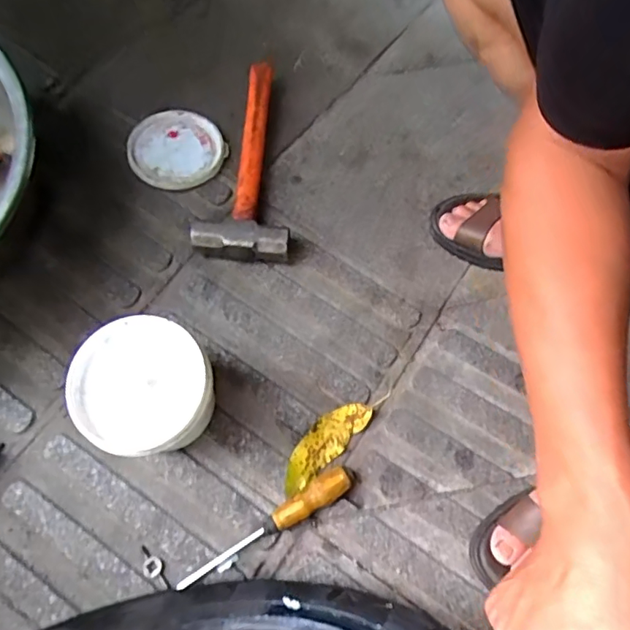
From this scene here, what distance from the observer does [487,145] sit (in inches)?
30.28

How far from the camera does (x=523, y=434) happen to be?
578 mm

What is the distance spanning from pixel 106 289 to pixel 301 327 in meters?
0.24

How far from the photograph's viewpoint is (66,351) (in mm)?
609

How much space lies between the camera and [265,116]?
72.9 cm

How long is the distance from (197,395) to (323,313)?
0.21 metres

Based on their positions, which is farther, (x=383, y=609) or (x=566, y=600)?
(x=383, y=609)

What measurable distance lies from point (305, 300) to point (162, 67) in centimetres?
52.1

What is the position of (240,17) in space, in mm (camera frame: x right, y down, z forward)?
(-131, -520, 914)

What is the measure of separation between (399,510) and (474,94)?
0.64 m

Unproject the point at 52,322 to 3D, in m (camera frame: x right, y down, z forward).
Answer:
(-0.309, 0.009, 0.617)

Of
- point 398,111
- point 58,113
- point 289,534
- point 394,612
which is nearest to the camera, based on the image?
point 394,612

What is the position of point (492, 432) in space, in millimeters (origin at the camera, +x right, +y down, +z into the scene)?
(199, 131, 584)

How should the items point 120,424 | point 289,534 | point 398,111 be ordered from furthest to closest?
point 398,111 > point 289,534 > point 120,424

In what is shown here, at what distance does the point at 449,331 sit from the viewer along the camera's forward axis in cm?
64.3

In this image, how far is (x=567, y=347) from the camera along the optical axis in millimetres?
314

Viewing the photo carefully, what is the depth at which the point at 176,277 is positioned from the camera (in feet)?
2.13

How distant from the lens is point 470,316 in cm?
64.9

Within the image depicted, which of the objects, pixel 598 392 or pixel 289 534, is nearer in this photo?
pixel 598 392

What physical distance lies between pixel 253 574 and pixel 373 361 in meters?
0.26

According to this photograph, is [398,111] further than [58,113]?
Yes

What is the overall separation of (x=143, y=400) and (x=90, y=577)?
19.3 cm

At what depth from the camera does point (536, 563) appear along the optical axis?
0.976ft
